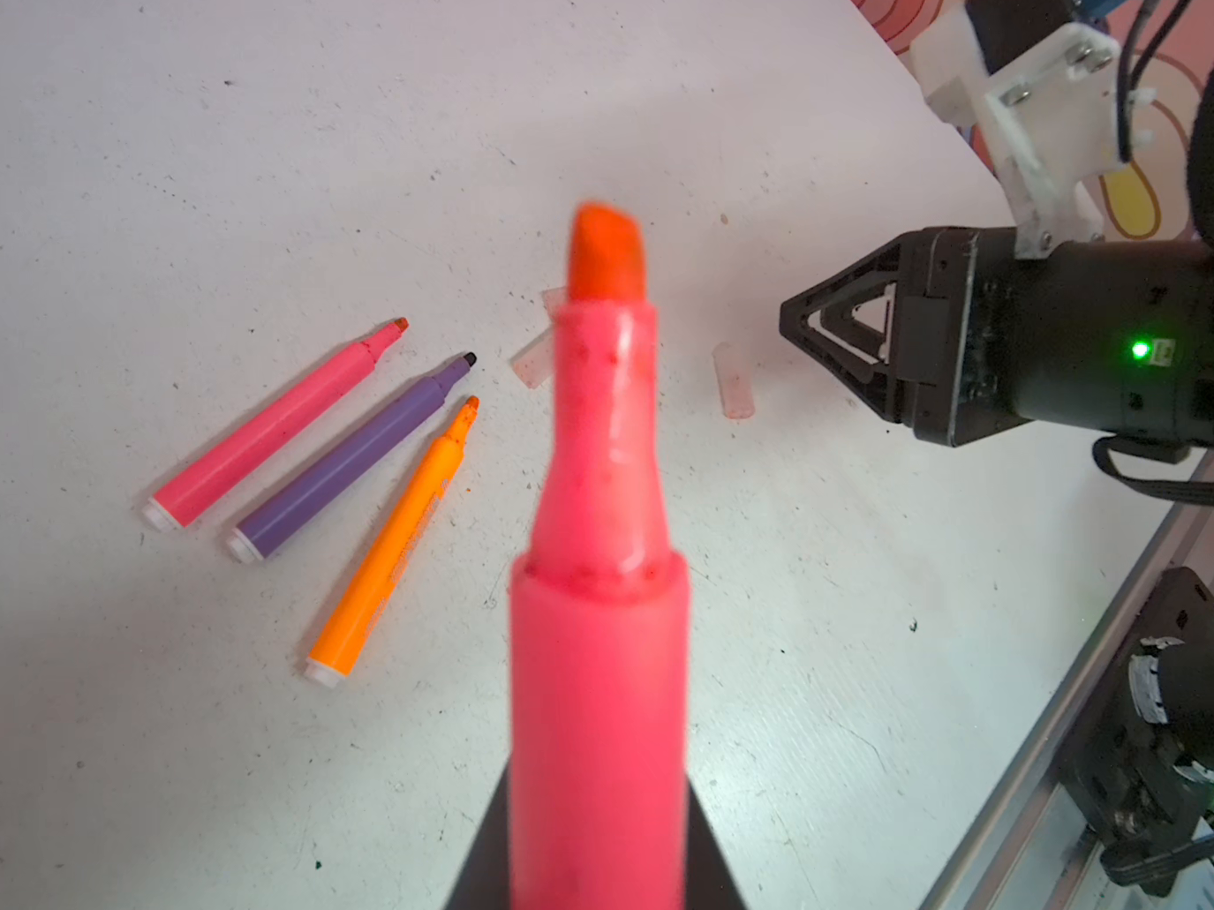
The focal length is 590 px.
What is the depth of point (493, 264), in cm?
31.3
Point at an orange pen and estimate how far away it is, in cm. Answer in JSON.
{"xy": [374, 582], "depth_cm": 22.4}
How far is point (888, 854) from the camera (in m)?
0.264
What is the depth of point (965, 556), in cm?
34.6
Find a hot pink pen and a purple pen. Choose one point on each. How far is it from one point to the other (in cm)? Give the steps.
Hot pink pen: pixel (598, 795), depth ≈ 5.1 cm
Purple pen: pixel (297, 501), depth ≈ 22.6 cm
Gap across the image ≈ 11.2 cm
Depth gap = 22.6 − 5.1 = 17.5 cm
Straight-line distance = √(gap across the image² + depth gap²) = √(11.2² + 17.5²) = 20.8 cm
